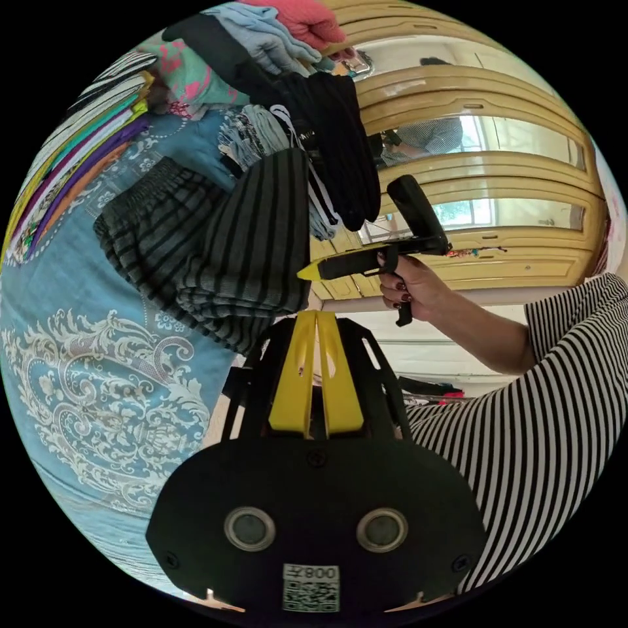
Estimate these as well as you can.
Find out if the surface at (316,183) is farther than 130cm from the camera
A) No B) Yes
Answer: A
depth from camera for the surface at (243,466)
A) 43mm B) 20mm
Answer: A
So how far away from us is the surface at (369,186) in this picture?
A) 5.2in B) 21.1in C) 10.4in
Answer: B
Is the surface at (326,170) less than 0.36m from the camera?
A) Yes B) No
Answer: B
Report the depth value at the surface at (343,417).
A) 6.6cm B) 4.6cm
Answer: A
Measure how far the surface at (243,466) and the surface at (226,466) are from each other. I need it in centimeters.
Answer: 0.6cm.
